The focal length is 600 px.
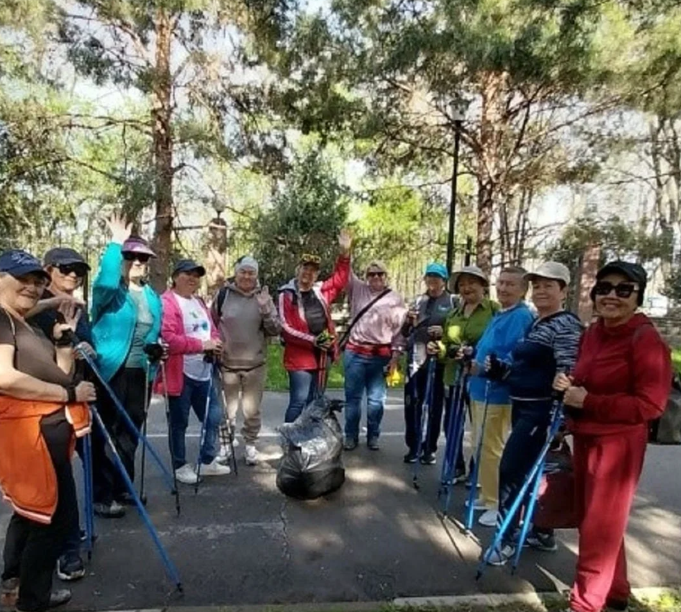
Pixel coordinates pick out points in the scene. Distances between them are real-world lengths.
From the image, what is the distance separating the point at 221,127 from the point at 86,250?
430cm

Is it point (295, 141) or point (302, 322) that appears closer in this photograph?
point (302, 322)

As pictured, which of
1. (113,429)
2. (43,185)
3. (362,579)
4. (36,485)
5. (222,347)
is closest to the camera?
(36,485)

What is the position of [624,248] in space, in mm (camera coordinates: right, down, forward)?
(7861, -1591, 16643)

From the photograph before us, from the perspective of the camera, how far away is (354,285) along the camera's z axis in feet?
18.2

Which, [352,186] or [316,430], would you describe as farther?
[352,186]

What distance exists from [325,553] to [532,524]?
1.22 metres

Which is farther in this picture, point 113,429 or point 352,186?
point 352,186

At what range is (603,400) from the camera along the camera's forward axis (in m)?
2.66

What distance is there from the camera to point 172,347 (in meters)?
4.24

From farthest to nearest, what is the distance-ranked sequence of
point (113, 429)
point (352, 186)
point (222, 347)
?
point (352, 186) > point (222, 347) > point (113, 429)

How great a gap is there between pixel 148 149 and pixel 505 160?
7105mm

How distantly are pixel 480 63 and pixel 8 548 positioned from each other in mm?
6786

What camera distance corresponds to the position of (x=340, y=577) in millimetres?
3308

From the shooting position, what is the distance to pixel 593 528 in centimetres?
273

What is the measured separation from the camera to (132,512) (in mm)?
4027

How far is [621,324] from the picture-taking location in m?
2.72

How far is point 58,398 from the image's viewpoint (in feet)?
8.32

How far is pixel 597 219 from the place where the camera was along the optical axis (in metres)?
16.1

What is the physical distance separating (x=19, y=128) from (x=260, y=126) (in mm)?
4252

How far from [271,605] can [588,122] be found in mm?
11733

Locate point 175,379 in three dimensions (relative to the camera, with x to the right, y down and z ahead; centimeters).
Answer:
(-119, 53, 434)

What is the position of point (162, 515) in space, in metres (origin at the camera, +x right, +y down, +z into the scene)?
(-1.21, 1.42, 4.05)
